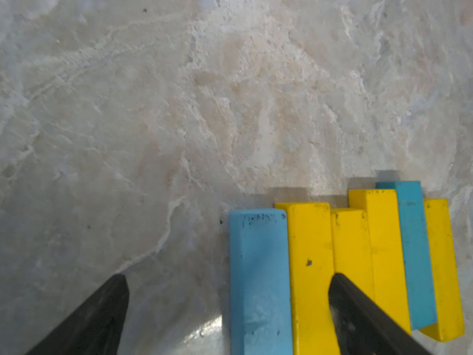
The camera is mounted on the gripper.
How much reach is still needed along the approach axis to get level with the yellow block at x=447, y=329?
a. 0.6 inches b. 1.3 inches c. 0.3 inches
b
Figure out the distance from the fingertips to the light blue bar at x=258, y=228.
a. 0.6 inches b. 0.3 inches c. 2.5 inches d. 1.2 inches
d
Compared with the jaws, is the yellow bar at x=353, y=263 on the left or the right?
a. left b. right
b
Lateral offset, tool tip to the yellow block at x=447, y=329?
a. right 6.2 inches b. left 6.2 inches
a
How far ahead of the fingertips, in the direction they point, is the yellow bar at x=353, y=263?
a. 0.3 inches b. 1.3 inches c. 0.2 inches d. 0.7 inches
b
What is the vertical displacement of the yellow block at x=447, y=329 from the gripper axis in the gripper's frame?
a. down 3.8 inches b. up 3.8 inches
a
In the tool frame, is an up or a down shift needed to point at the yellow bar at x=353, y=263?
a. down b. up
a
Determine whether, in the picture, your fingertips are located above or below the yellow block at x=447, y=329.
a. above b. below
a
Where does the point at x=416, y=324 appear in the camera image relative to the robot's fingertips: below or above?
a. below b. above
a
